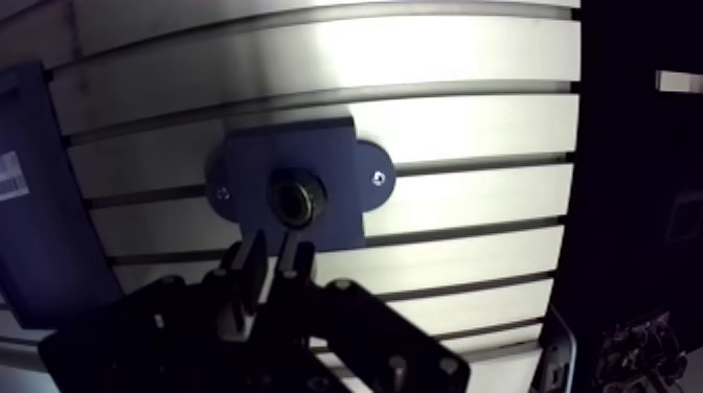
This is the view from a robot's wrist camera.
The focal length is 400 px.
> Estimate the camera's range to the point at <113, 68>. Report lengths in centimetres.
Close to 21.2 centimetres.
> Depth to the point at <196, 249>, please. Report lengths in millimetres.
About 270 millimetres from the camera.
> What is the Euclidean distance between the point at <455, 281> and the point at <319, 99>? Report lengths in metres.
Just about 0.164 metres.
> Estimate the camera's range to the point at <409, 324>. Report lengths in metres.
0.109 metres.
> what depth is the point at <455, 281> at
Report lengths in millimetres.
It's 289 millimetres away.
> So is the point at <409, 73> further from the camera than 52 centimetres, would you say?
Nope
